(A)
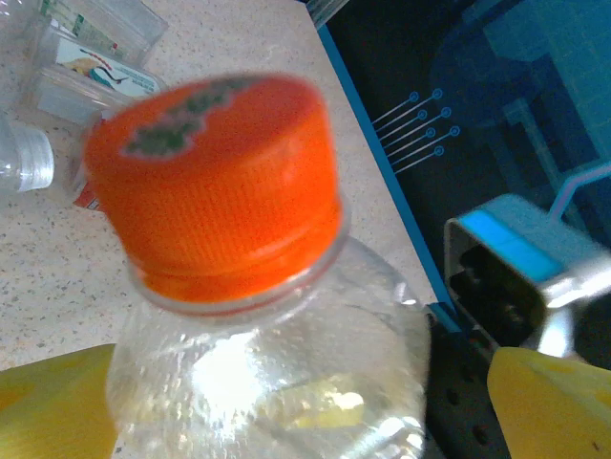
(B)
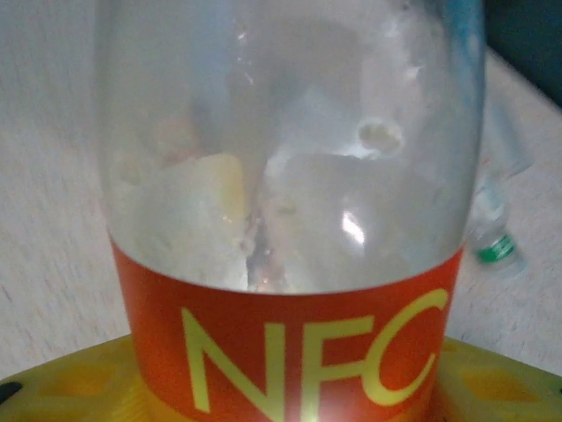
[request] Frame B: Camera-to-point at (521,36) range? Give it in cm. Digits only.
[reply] 47.5
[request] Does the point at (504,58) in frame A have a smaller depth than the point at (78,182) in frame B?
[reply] No
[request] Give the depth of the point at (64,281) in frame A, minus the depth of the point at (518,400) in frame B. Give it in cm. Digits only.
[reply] 20.8
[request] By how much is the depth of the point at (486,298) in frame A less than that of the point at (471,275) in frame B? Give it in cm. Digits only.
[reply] 28.1
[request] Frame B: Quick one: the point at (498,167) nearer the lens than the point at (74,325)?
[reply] No
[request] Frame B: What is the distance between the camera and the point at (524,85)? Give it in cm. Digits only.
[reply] 51.5
